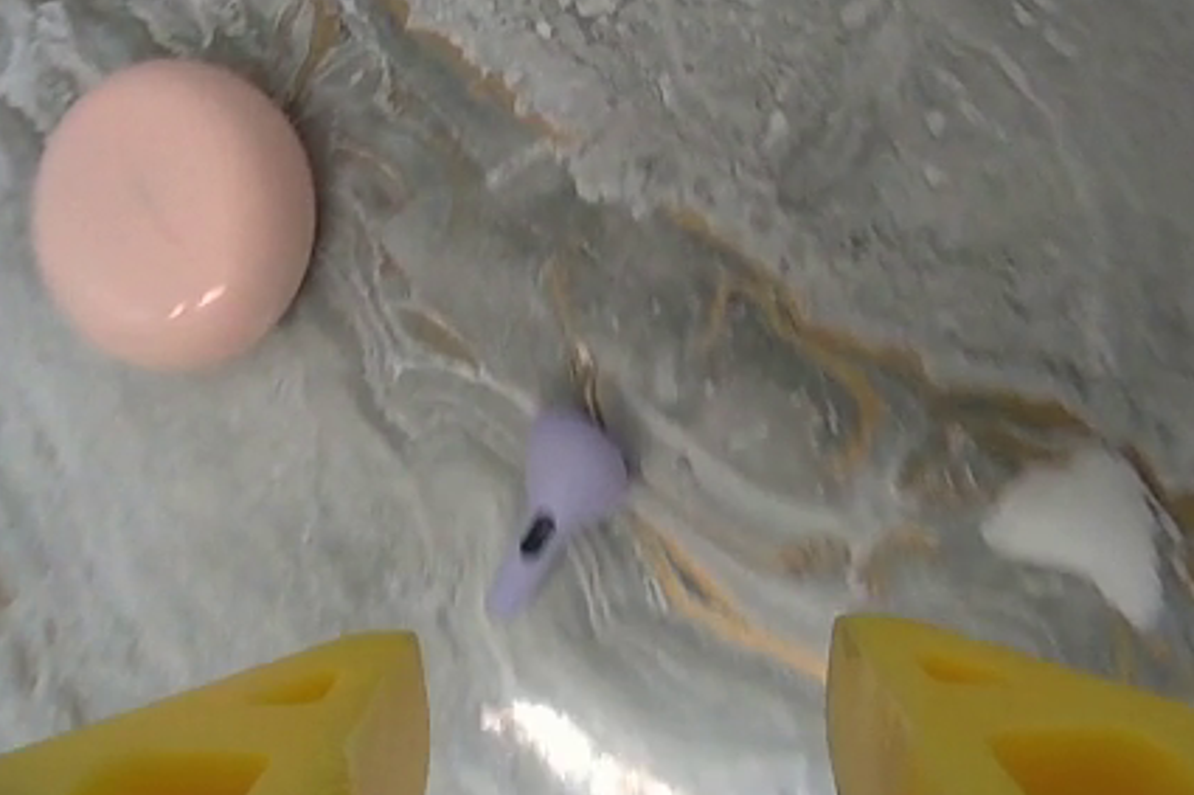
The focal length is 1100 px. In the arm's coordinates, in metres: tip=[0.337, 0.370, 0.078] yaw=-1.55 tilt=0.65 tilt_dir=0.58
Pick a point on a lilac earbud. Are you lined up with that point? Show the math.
Lilac earbud: at (574, 481)
Spot straight below the gripper: (788, 559)
Offset right in the image ≈ -0.027 m
Offset up in the image ≈ 0.012 m
Image right, in the arm's axes = (cos(yaw), sin(yaw)) = (cos(-1.55), sin(-1.55)) = (0.021, -1.000)
Image up, in the arm's axes = (-sin(yaw), cos(yaw)) = (1.000, 0.021)
Move = offset right * image right + offset up * image up = -0.027 * (0.021, -1.000) + 0.012 * (1.000, 0.021) = (0.011, 0.027) m
New position = tip + move = (0.337, 0.370) + (0.011, 0.027) = (0.348, 0.397) m
Distance to move = sqrt(0.011^2 + 0.027^2) = 0.029 m
Lined up (within 0.02 m)? 0.029 >= 0.02, so no
